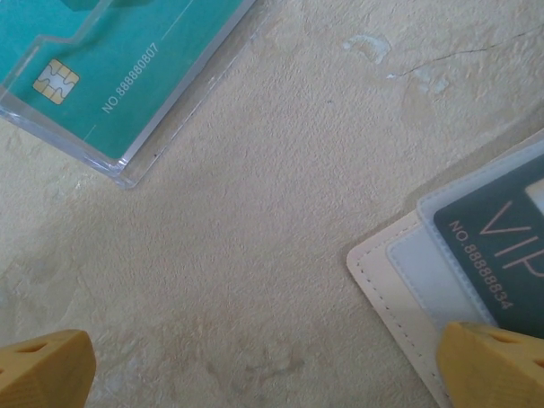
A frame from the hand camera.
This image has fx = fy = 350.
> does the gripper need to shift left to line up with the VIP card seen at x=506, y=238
no
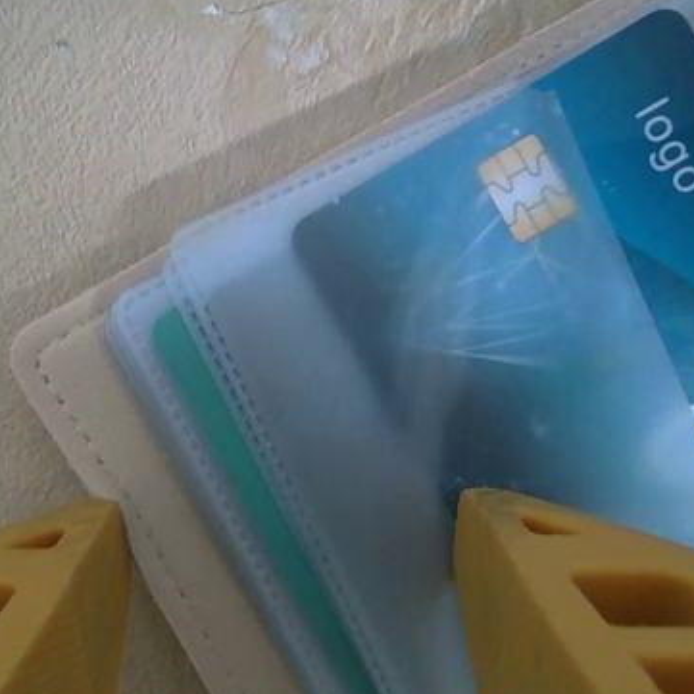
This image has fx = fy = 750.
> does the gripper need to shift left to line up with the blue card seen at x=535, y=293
no
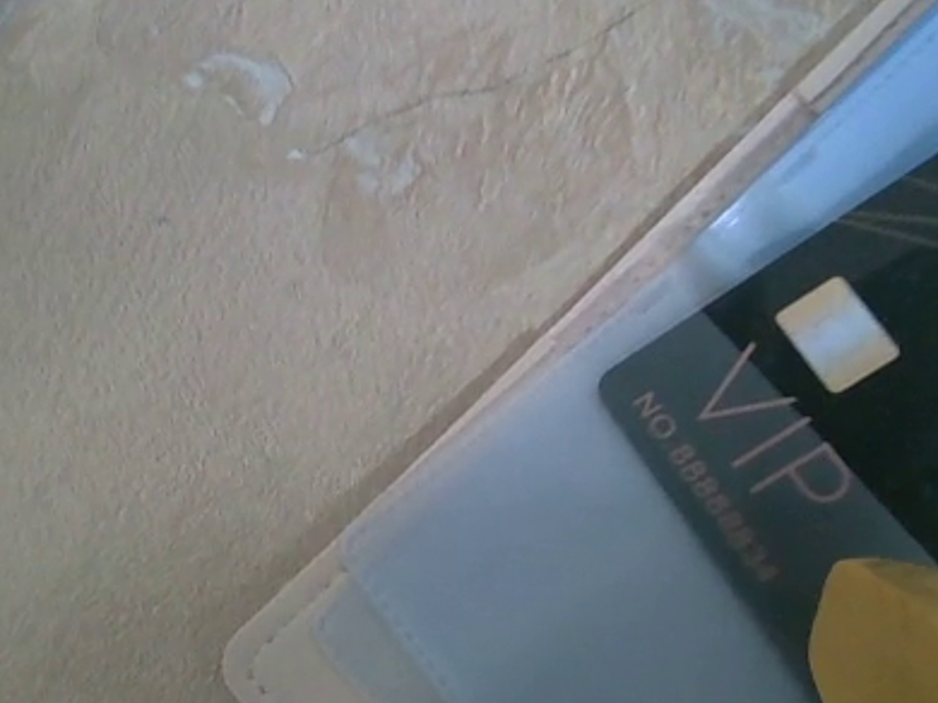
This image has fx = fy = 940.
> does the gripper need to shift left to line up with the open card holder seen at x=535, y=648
no
